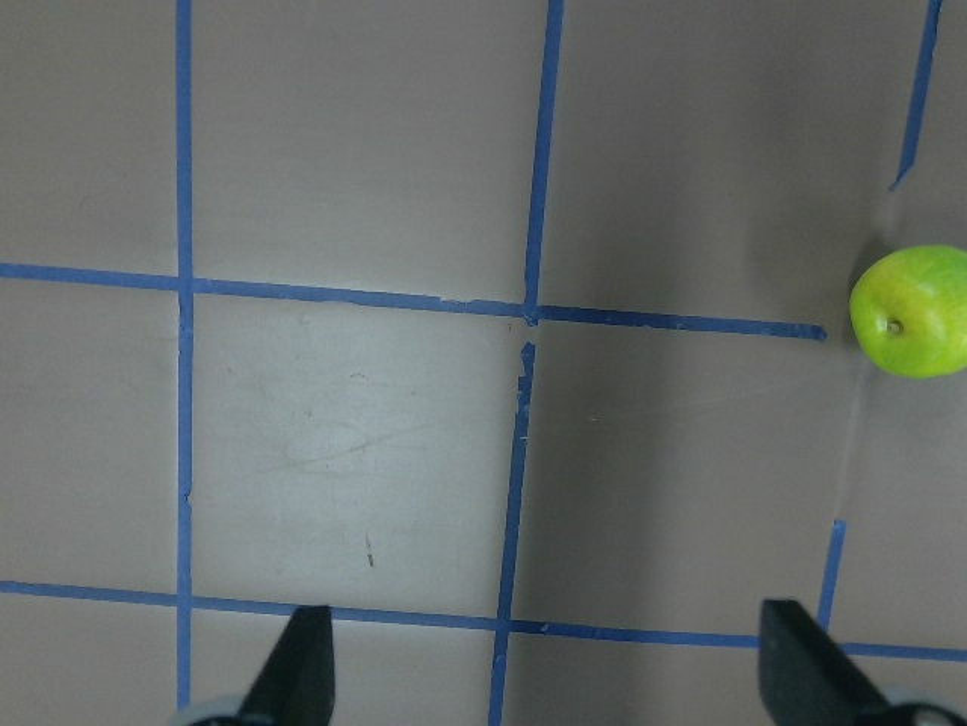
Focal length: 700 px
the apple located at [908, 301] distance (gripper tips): 14.5 in.
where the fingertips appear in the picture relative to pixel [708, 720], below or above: Above.
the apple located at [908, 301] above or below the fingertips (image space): Above.
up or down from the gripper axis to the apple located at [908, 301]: Up.
